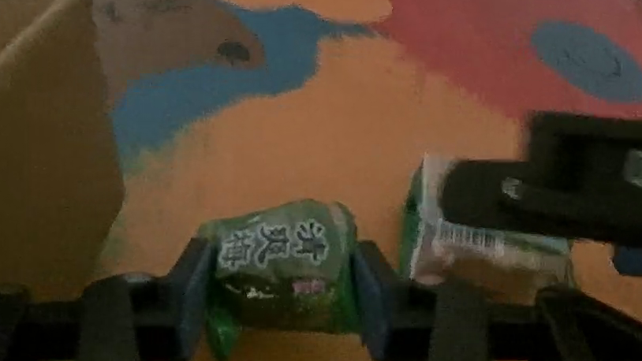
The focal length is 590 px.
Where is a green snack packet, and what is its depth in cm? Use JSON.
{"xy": [280, 276], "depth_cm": 13.2}
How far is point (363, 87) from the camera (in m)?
0.28
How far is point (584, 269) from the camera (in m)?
0.21
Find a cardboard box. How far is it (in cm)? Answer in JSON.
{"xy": [8, 191], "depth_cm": 11.1}
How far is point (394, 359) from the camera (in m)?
0.10
